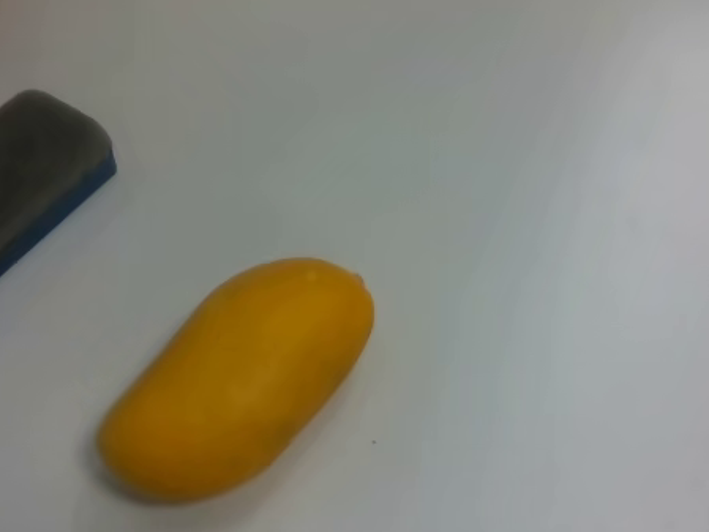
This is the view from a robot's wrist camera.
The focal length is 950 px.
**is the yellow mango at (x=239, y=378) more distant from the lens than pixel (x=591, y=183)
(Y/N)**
N

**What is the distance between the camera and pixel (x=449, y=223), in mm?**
Roughly 324 mm from the viewpoint.

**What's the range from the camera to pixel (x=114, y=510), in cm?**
About 26.8 cm.

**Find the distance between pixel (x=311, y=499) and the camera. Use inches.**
I'd say 10.8 in.

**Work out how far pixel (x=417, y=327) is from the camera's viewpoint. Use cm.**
Its depth is about 30.4 cm.

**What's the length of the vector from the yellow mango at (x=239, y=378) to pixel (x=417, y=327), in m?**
That's roughly 0.073 m.

